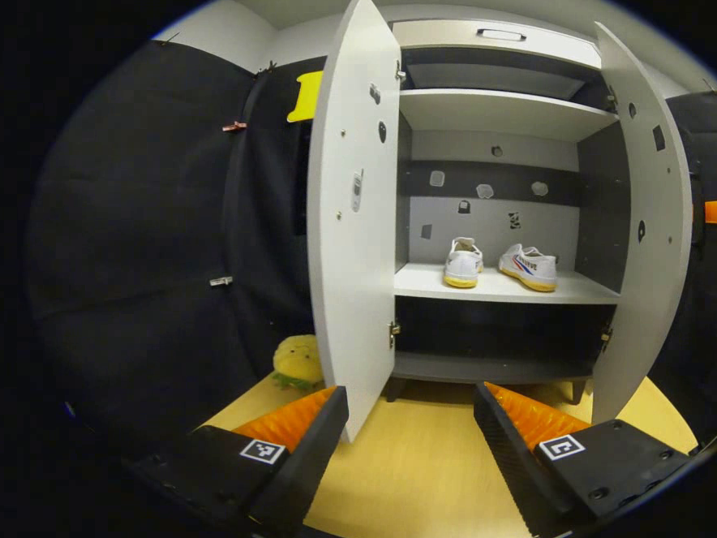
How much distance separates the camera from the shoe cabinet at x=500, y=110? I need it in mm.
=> 421mm from the camera.
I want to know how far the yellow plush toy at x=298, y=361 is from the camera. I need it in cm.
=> Maybe 58.6cm.
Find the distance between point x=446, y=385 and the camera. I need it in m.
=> 0.577m.
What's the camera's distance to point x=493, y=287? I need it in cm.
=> Roughly 45.8cm from the viewpoint.
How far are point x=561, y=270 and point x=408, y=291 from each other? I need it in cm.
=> About 46.9cm.
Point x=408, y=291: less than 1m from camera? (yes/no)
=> Yes.
